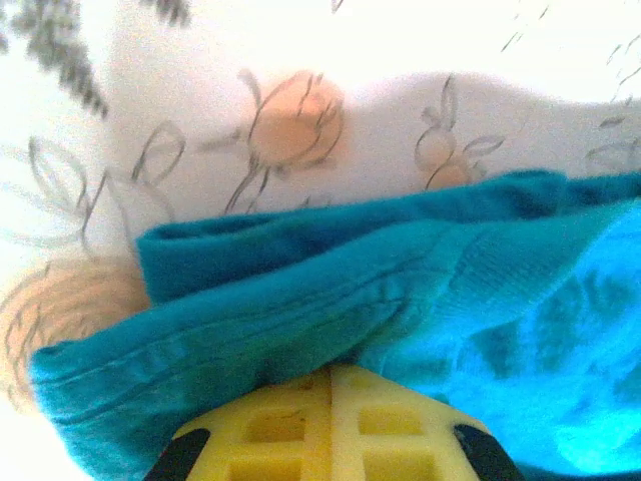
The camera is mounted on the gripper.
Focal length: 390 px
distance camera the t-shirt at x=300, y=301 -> Looks like 7.2 cm.
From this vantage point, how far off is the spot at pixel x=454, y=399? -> 10.3 cm or so.
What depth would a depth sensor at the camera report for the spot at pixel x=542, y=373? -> That's 10.7 cm.
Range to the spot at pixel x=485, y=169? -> Approximately 9.3 cm.
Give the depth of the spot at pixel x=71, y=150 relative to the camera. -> Roughly 6.2 cm from the viewpoint.
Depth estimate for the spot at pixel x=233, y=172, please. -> About 7.3 cm.
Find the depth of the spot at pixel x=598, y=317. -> Maybe 10.5 cm.
